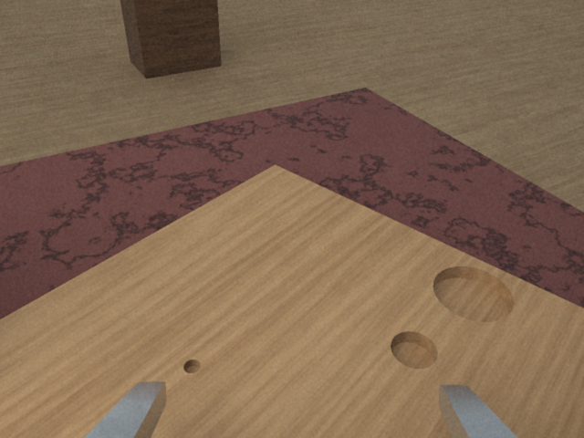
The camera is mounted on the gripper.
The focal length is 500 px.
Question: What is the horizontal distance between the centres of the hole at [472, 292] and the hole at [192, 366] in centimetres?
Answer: 11.3

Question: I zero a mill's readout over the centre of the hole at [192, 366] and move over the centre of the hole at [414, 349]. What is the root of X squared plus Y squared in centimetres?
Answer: 7.8

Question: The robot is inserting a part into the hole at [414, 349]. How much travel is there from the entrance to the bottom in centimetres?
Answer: 0.6

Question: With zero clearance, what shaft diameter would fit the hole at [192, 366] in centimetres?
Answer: 0.6

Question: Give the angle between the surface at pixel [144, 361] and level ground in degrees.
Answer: 0

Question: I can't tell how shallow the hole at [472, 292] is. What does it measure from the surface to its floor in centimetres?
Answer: 0.7

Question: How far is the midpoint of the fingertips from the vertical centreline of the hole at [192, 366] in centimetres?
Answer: 4.5

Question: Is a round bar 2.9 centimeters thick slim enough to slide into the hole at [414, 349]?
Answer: no

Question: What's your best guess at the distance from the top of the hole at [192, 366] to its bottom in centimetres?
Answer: 0.4

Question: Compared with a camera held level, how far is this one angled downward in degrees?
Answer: 37

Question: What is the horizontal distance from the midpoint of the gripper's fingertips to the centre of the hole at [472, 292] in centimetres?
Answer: 9.6

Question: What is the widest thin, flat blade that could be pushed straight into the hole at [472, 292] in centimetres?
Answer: 3.1

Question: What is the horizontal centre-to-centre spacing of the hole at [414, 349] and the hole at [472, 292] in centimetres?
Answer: 4.1

